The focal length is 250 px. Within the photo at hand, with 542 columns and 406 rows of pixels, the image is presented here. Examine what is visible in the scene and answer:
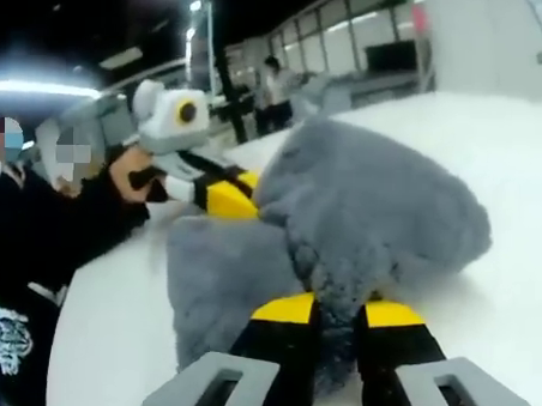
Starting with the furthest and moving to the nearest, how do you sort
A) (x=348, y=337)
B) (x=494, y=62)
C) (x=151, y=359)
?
(x=494, y=62) > (x=151, y=359) > (x=348, y=337)

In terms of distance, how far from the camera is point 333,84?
83.34 inches

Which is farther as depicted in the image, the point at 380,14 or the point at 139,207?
the point at 380,14

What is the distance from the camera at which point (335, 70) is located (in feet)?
14.122

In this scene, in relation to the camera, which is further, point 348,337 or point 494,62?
point 494,62

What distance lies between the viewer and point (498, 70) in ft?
4.534

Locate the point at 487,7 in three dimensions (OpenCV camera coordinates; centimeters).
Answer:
(183.6, -179.2, 112.5)

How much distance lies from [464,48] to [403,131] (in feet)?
7.767

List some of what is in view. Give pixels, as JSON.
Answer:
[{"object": "towel", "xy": [351, 224]}]

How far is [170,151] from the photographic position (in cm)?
26.7

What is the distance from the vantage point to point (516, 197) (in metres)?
0.173

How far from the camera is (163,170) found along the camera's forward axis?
0.247 m

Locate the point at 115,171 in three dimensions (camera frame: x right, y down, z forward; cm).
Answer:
(-21.1, -3.5, 29.2)

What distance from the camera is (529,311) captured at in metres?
0.085

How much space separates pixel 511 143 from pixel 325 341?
43.4 cm

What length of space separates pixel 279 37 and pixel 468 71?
490.3 centimetres

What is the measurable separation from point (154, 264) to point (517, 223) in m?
0.381

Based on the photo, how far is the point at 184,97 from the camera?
0.806ft
